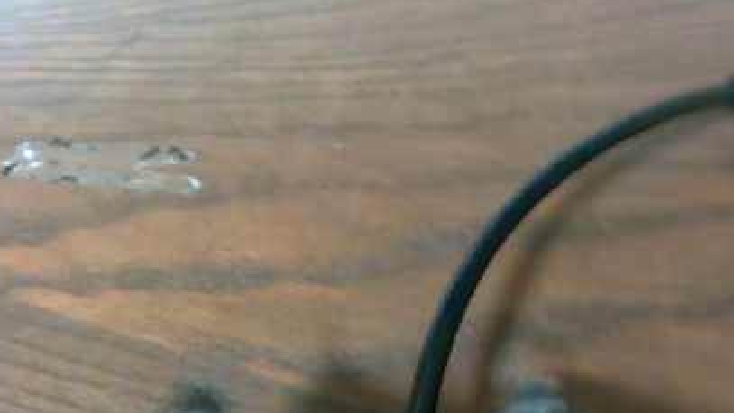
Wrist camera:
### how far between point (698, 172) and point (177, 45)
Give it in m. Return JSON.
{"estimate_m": 0.159}

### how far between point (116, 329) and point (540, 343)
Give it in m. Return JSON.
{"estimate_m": 0.095}

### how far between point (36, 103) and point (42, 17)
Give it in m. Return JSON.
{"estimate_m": 0.060}

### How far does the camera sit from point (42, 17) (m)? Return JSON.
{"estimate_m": 0.240}

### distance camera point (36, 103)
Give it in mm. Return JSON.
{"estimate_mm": 202}

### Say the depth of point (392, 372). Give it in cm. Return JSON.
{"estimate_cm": 11.0}

